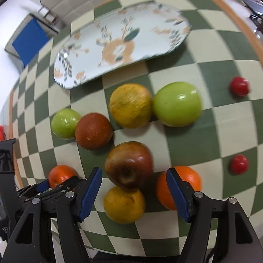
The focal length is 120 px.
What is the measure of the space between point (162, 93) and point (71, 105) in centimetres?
17.9

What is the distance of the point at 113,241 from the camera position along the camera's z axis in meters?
0.207

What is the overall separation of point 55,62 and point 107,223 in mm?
369

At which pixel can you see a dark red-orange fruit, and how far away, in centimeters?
[93,131], 15.4 centimeters

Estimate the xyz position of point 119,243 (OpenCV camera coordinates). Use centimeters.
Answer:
(-3.1, 26.2, 20.2)

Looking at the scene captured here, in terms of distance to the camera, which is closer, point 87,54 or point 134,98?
point 134,98

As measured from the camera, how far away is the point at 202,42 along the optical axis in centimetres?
14.8

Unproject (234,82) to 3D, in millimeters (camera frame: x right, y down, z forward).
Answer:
(148, -74, 125)

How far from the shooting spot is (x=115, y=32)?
18.6 centimetres

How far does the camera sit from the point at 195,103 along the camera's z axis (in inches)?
4.72

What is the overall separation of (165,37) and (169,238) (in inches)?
14.32

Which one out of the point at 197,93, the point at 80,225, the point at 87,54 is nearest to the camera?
the point at 197,93

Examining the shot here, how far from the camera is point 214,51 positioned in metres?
0.142

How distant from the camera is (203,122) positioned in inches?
6.14

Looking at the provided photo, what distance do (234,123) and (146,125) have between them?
13.8cm

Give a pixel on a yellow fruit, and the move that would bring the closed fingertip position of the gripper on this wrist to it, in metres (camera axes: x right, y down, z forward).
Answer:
(130, 105), offset (-0.004, -0.070, 0.006)

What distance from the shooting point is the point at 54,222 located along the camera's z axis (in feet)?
0.922

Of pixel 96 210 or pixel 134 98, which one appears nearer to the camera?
pixel 134 98

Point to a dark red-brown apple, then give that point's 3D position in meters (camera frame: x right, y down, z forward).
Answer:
(128,164), at (-0.003, 0.036, 0.134)

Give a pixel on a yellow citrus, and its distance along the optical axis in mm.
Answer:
(124, 204), 139 mm

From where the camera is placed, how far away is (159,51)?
0.519 ft

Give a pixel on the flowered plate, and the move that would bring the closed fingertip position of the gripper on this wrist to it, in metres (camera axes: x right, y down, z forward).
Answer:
(122, 44), offset (-0.020, -0.198, 0.056)
